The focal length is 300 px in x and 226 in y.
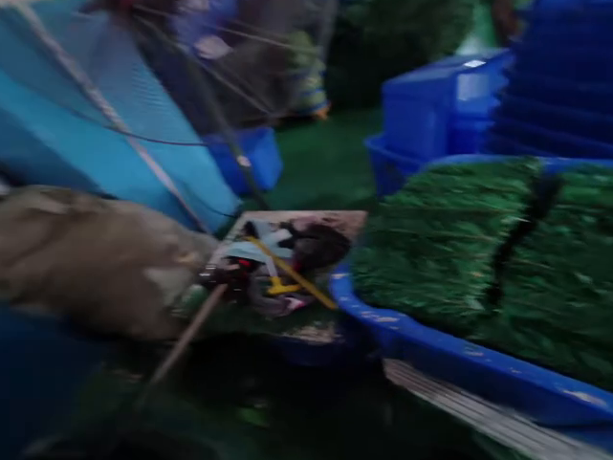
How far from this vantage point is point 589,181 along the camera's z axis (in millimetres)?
366

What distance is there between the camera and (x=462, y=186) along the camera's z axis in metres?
0.402

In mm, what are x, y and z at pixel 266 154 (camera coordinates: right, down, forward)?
(-252, -613, 1918)

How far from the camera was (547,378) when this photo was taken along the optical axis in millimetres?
267

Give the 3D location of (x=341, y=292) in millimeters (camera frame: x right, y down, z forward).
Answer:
(45, 108, 385)

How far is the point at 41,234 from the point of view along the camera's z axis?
84.0 cm

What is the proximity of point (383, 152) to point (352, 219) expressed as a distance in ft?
2.092

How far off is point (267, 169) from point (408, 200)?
163.1 centimetres

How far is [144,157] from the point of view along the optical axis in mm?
1213

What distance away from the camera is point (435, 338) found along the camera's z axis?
12.30 inches

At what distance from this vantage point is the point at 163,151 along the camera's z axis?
1.233 metres

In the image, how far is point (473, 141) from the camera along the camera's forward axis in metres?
1.442

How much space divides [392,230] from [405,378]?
673mm

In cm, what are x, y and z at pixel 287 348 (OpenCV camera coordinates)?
(-5.6, 47.3, 85.3)

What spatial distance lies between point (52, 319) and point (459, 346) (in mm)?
1055

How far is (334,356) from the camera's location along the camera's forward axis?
32.77 inches

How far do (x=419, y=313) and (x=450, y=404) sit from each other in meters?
0.666

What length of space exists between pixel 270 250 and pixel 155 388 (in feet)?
1.563
